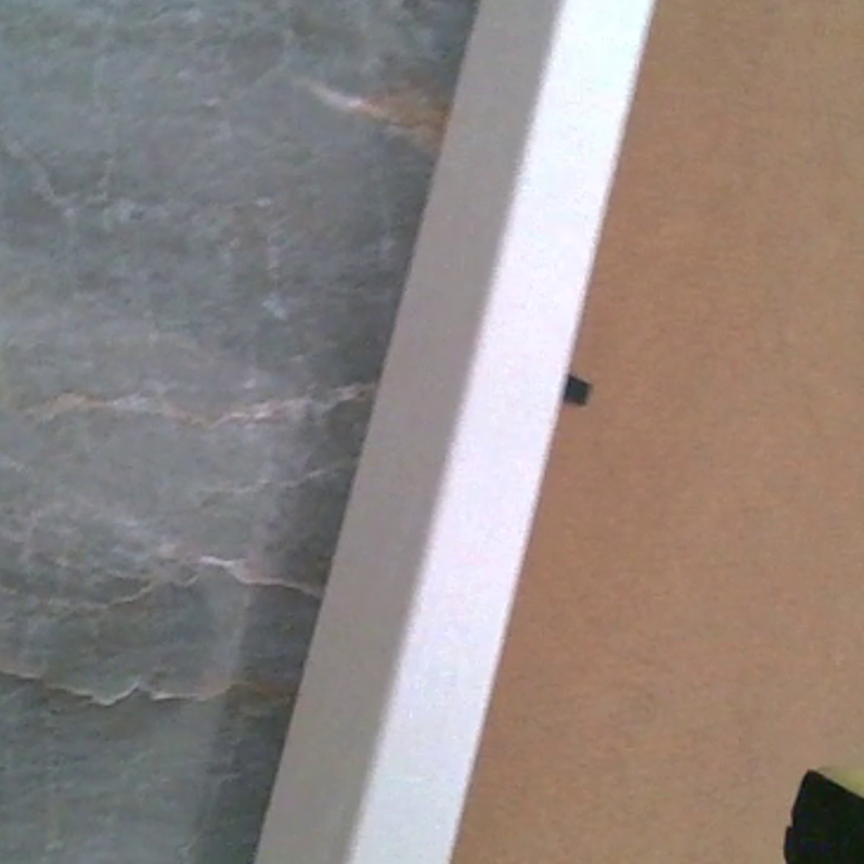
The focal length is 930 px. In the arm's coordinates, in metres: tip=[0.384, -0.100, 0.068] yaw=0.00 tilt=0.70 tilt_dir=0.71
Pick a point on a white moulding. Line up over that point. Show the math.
White moulding: pixel (360, 832)
Where the gripper would land: (140, 702)
Offset right in the picture ≈ 0.021 m
Offset up in the picture ≈ -0.015 m
Picture right, in the arm's axes = (cos(yaw), sin(yaw)) = (cos(0.00), sin(0.00)) = (1.000, 0.000)
Picture up, in the arm's axes = (-sin(yaw), cos(yaw)) = (0.000, 1.000)
Move = offset right * picture right + offset up * picture up = 0.021 * (1.000, 0.000) + (-0.015) * (0.000, 1.000) = (0.021, -0.015) m
Goal = tip + move = (0.384, -0.100) + (0.021, -0.015) = (0.405, -0.115) m
Length of the move = sqrt(0.021^2 + (-0.015)^2) = 0.026 m
Lined up already (within 0.02 m)? 0.026 >= 0.02, so no
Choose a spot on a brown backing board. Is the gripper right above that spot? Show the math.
Brown backing board: pixel (813, 536)
Where the gripper would land: (140, 702)
Offset right in the picture ≈ 0.139 m
Offset up in the picture ≈ 0.019 m
Picture right, in the arm's axes = (cos(yaw), sin(yaw)) = (cos(0.00), sin(0.00)) = (1.000, 0.000)
Picture up, in the arm's axes = (-sin(yaw), cos(yaw)) = (0.000, 1.000)
Move = offset right * picture right + offset up * picture up = 0.139 * (1.000, 0.000) + 0.019 * (0.000, 1.000) = (0.139, 0.019) m
Goal = tip + move = (0.384, -0.100) + (0.139, 0.019) = (0.523, -0.081) m
Length of the move = sqrt(0.139^2 + 0.019^2) = 0.140 m
Lined up (within 0.02 m)? 0.140 >= 0.02, so no
